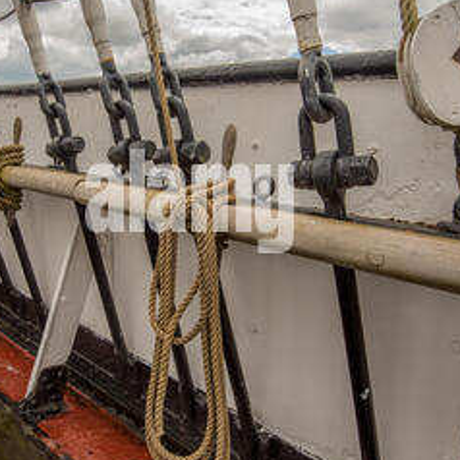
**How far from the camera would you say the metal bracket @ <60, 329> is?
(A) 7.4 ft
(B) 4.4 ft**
(A)

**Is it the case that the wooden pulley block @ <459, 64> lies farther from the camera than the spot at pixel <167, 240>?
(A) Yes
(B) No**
(B)

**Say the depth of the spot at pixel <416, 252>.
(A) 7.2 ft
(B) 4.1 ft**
(B)

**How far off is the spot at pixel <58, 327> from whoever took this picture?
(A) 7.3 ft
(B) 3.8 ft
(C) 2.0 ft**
(A)

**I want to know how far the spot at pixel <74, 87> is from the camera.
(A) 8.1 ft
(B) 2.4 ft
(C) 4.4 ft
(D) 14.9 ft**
(A)

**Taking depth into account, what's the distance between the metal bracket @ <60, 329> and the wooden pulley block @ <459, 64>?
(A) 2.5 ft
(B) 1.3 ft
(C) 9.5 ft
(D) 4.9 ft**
(D)

